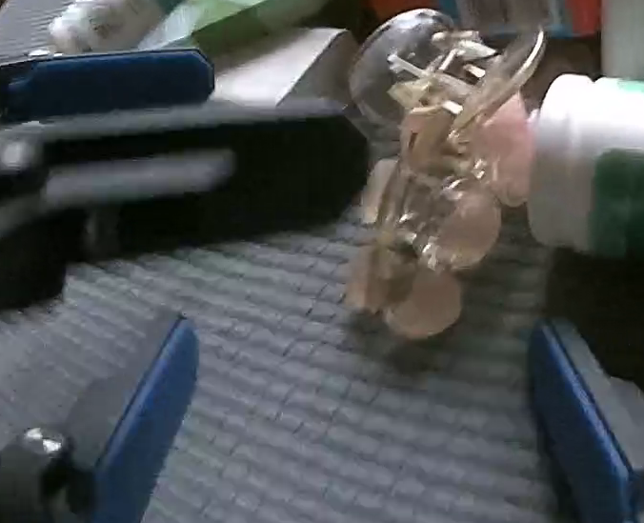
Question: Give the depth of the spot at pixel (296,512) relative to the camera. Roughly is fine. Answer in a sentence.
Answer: Measured from the camera, the spot at pixel (296,512) is 13 centimetres away.

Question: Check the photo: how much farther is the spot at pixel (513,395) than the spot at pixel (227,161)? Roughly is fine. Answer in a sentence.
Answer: Measured from the camera, the spot at pixel (513,395) sits behind the spot at pixel (227,161) by 5 centimetres.

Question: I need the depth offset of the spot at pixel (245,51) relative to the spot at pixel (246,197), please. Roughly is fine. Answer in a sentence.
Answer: The camera's distance to the spot at pixel (245,51) is greater than its distance to the spot at pixel (246,197) by 12 centimetres.

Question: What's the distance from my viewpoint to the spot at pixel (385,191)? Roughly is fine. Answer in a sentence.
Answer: Relative to the camera, the spot at pixel (385,191) sits at a depth of 14 centimetres.

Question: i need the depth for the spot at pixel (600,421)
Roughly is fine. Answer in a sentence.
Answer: The distance from the camera to the spot at pixel (600,421) is 8 centimetres.

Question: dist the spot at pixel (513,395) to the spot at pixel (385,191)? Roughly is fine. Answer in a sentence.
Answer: The segment joining the spot at pixel (513,395) and the spot at pixel (385,191) has a length of 6 centimetres.

